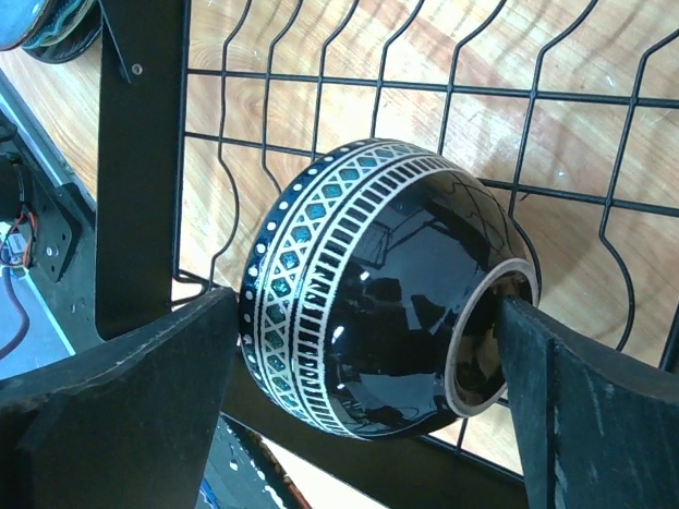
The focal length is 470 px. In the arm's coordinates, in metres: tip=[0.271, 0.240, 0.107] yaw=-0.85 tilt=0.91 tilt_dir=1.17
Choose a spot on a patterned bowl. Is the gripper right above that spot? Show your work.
Patterned bowl: at (388, 257)
Going straight down, the gripper lands at: (366, 301)
Gap right in the picture ≈ 0.022 m
Gap up in the picture ≈ 0.017 m
Picture right, in the arm's axes = (cos(yaw), sin(yaw)) = (cos(-0.85), sin(-0.85)) = (0.660, -0.751)
Picture up, in the arm's axes = (-sin(yaw), cos(yaw)) = (0.751, 0.660)
Move = gap right × picture right + gap up × picture up = 0.022 × (0.660, -0.751) + 0.017 × (0.751, 0.660) = (0.027, -0.005) m
Goal = tip + move = (0.271, 0.240) + (0.027, -0.005) = (0.298, 0.235) m
Distance to move = √(0.027² + (-0.005)²) = 0.027 m
Lined up (within 0.02 m)? 0.027 ≥ 0.02, so no
